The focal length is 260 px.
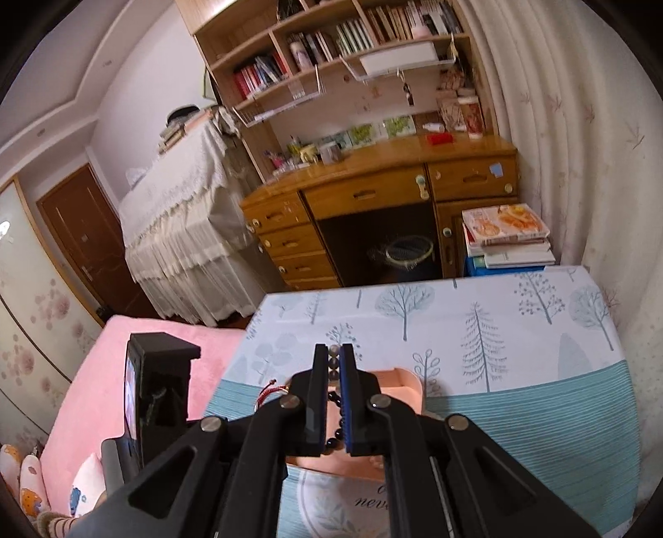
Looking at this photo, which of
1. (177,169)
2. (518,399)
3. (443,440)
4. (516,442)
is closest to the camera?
(443,440)

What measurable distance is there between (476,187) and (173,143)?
1630 mm

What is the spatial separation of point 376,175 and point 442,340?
699mm

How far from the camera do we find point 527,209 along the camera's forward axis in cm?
59.3

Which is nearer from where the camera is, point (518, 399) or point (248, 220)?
point (518, 399)

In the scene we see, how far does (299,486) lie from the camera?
23.4 cm

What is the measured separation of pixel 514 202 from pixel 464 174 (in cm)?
22.4

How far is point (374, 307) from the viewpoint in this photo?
418mm

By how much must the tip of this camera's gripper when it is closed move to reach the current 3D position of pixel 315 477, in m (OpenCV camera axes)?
(-0.021, 0.194, 0.109)

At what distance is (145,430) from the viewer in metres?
0.074

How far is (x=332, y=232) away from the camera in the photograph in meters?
1.175

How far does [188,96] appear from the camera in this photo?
42.49 inches

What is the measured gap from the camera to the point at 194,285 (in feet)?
4.765

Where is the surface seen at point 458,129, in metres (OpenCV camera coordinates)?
(0.579, -0.714, 0.893)

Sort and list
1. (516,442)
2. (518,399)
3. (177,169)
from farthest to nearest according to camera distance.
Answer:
1. (177,169)
2. (518,399)
3. (516,442)

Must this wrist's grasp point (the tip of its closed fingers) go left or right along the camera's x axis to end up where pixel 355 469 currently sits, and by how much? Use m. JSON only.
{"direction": "right", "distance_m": 0.026}

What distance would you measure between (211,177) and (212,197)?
10.9cm

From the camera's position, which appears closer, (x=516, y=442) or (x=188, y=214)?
(x=516, y=442)

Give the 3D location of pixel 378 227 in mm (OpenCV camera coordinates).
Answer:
(246, -309, 1330)

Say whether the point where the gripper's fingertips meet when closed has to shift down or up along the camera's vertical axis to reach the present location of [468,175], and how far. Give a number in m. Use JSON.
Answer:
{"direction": "up", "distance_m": 0.412}

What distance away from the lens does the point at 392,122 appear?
3.643 feet

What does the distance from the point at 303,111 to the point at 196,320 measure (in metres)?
1.634

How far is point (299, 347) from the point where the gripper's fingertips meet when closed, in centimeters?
29.9

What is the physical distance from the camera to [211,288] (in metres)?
1.487

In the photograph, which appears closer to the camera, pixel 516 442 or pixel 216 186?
pixel 516 442

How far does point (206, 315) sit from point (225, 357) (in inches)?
44.66

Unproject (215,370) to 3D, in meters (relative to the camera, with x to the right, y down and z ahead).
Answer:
(-0.321, 0.235, 0.618)
